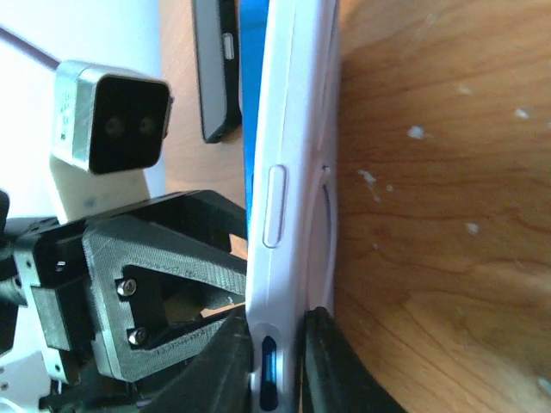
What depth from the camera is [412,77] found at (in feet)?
0.339

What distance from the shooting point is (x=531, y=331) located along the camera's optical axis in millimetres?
77

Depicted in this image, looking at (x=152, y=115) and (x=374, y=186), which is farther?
(x=152, y=115)

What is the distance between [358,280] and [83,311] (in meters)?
0.112

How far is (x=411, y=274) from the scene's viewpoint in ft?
0.356

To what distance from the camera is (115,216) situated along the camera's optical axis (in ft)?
0.464

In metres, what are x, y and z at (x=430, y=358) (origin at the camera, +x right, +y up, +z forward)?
(0.048, -0.048, 0.104)

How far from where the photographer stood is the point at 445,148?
9.5cm

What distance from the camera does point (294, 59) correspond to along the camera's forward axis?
6.9 centimetres

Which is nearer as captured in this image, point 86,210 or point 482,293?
point 482,293

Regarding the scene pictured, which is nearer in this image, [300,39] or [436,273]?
[300,39]

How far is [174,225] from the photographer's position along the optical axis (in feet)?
0.578

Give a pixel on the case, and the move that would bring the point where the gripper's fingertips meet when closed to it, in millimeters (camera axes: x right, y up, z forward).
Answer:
[297, 129], offset (3, 48, -25)

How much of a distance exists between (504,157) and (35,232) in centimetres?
16.2

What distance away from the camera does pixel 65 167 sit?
0.484 feet

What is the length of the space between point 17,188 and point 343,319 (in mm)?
647

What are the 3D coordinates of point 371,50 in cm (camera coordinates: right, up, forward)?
(3.4, 5.5, 11.9)

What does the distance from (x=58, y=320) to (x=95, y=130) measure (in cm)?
7.5
